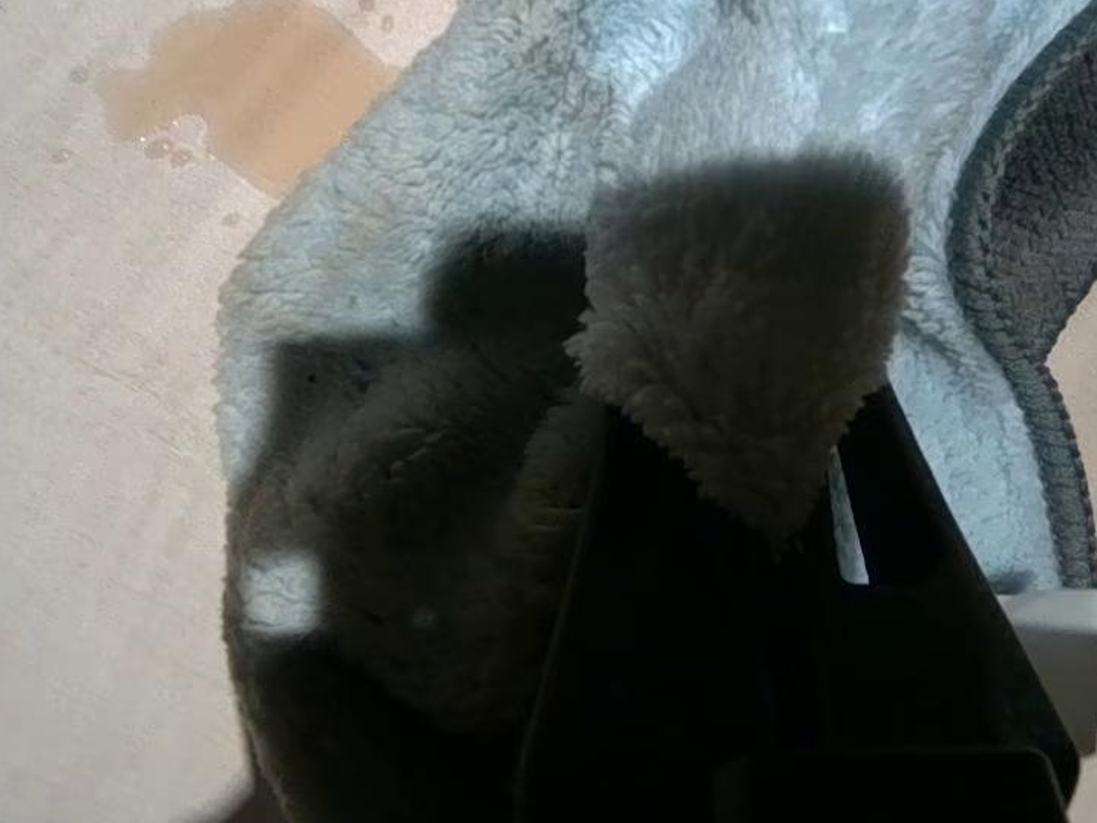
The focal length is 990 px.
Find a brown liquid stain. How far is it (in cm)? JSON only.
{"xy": [261, 69], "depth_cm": 13.7}
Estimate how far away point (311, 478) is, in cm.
11.9
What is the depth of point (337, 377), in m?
0.122
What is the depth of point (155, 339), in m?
0.137
